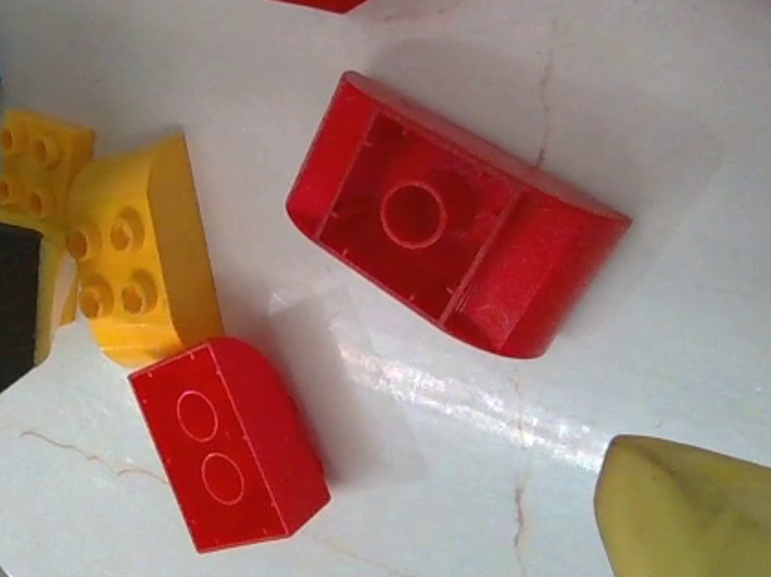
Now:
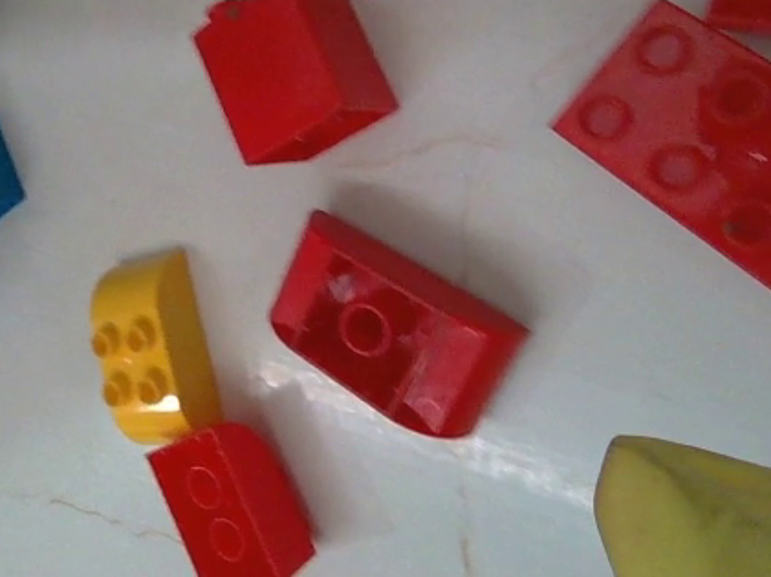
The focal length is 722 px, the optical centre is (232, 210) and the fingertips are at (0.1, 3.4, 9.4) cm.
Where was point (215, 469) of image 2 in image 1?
[211, 394]
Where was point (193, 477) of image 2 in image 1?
[184, 403]
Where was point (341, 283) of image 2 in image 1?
[384, 153]
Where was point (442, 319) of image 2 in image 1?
[520, 196]
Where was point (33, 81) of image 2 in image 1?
out of view
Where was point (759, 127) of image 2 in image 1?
out of view
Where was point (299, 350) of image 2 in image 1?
[325, 244]
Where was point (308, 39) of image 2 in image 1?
out of view
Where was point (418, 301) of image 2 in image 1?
[488, 171]
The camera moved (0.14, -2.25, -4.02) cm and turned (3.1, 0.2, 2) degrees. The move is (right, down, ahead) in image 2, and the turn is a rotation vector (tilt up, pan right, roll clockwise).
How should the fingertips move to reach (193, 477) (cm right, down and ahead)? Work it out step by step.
Match in image 1: (184, 403)
Lens distortion: small
Without the rotation = (184, 403) rotated by (-3.1, -0.2, -2) degrees = (188, 447)
Disparity in y = 447 - 477 = -30 px
Pixels from centre = 447 - 210 = 237 px
Depth = (focal length * move down - pixels from centre * move ahead) / disparity = (722 * (-2.25) - 237 * (-4.02)) / (-30) = (-1624.5 - (-952.74)) / (-30) = -671.76 / (-30) = 22.4 cm
Right of the camera = (x - centre x) * depth / focal length = (193 - 232) * 22.4 / 722 = -1.2 cm
Down from the camera = (y - centre y) * depth / focal length = (477 - 210) * 22.4 / 722 = 8.3 cm
Offset = (right, down, depth) - fingertips = (-1.2, 8.3, 22.4) - (0.1, 3.4, 9.4) = (-1.3, 4.9, 13.0) cm
Between the fingers? no
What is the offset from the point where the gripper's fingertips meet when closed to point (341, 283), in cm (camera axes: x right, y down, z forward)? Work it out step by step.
Match in image 1: (384, 153)
Lens distortion: small
Without the rotation = (384, 153) rotated by (-3.1, -0.2, -2) degrees = (380, 187)
Disparity in y = 187 - 283 = -96 px
Pixels from centre = 187 - 210 = -23 px
Depth = (focal length * move down - pixels from centre * move ahead) / disparity = (722 * (-2.25) - (-23) * (-4.02)) / (-96) = (-1624.5 - 92.46) / (-96) = -1716.96 / (-96) = 17.9 cm
Right of the camera = (x - centre x) * depth / focal length = (341 - 232) * 17.9 / 722 = 2.7 cm
Down from the camera = (y - centre y) * depth / focal length = (283 - 210) * 17.9 / 722 = 1.8 cm
Offset = (right, down, depth) - fingertips = (2.7, 1.8, 17.9) - (0.1, 3.4, 9.4) = (2.6, -1.6, 8.5) cm
Between the fingers? no
